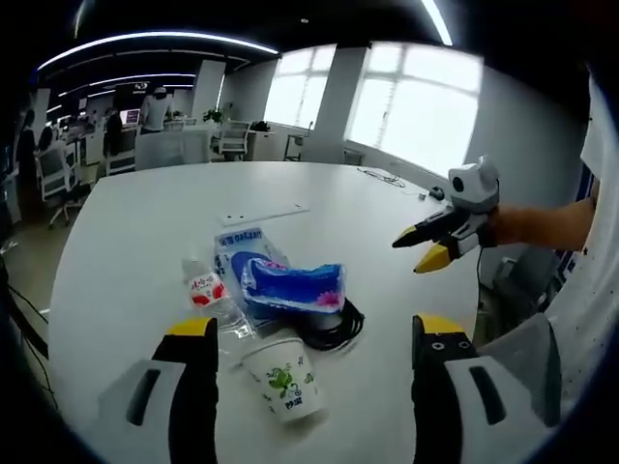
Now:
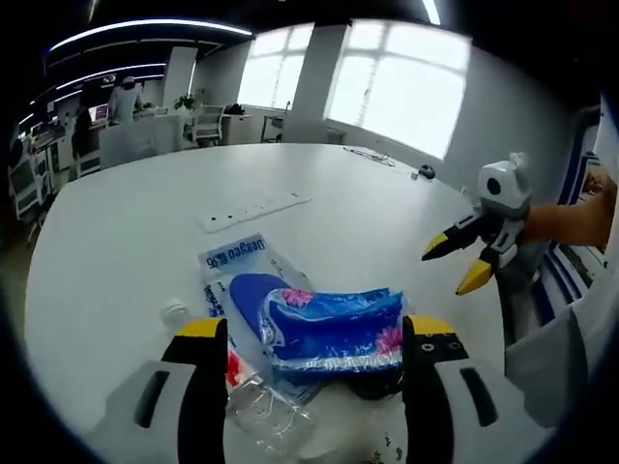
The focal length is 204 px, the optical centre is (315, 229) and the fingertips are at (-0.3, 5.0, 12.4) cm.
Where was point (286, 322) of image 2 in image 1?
[260, 275]
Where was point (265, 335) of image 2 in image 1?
[245, 279]
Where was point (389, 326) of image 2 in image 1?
[331, 290]
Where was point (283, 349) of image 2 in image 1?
[254, 290]
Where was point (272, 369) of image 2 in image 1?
[247, 305]
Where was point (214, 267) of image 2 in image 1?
[223, 245]
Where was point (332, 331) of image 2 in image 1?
[289, 286]
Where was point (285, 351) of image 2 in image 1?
[255, 292]
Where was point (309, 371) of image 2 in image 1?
[268, 305]
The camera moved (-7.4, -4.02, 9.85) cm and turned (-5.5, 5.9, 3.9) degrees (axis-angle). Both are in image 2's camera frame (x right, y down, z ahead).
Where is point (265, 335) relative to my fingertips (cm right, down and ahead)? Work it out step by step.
Match in image 1: (245, 279)
Lens distortion: too large to triangulate
Depth by eye ≈ 15.3 cm
Right of the camera ≈ -4.2 cm
Down from the camera ≈ 9.0 cm
Offset = (right, down, depth) − fingertips = (-4.2, 9.0, 15.3) − (-0.3, 5.0, 12.4) = (-3.9, 4.0, 2.9) cm
Between the fingers? no
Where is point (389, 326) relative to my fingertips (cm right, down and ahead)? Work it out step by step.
Match in image 1: (331, 290)
Lens distortion: too large to triangulate
Depth by eye ≈ 17.1 cm
Right of the camera ≈ 7.1 cm
Down from the camera ≈ 9.3 cm
Offset = (right, down, depth) − fingertips = (7.1, 9.3, 17.1) − (-0.3, 5.0, 12.4) = (7.4, 4.3, 4.7) cm
Between the fingers? no
